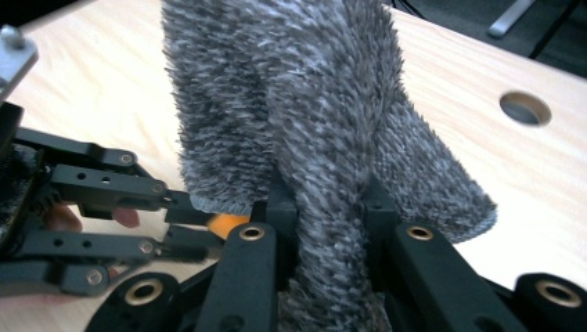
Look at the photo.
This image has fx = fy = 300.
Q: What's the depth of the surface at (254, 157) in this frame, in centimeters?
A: 10 centimeters
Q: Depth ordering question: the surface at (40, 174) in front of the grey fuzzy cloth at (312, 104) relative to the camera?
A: nope
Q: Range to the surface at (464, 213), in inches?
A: 4 inches
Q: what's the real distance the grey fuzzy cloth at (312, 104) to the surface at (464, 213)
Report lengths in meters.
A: 0.07 meters
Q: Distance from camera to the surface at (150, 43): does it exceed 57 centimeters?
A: nope
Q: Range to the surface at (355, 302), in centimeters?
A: 8 centimeters
